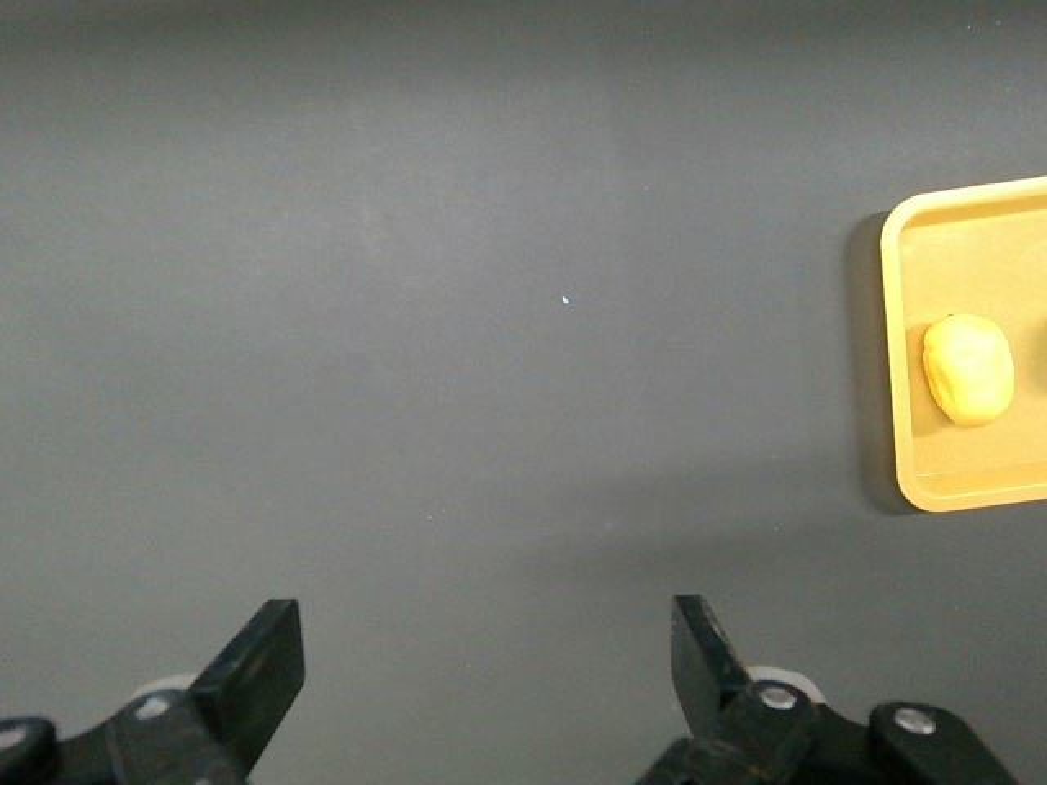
<question>If you cut the photo in half but wanted to keep the potato, which half would you keep, right or left?
Options: left | right</question>
<answer>right</answer>
<question>A vertical line starts at the photo's centre and slides sideways. To reach a side edge without ever crossing the potato, which way should it slide, left or right?
Options: left | right</question>
<answer>left</answer>
<question>If this photo were rotated 90 degrees counterclockwise, would the tray @ <966, 249> end up nearer the bottom or top?
Options: bottom | top</question>
<answer>top</answer>
